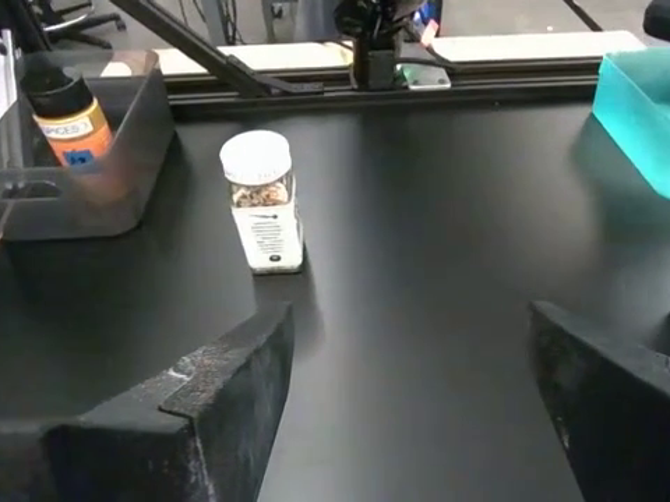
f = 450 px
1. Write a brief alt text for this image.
Robot gripper facing a spice jar on a black table
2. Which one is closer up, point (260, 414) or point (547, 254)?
point (260, 414)
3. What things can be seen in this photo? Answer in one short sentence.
A white-capped spice jar, a grey bin holding an orange-labelled bottle, a teal bin and two dark gripper fingers are in view on and around a black table.
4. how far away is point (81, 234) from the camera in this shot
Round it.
41 centimeters
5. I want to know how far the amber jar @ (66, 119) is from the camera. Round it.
37 centimeters
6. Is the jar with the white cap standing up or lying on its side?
Standing upright
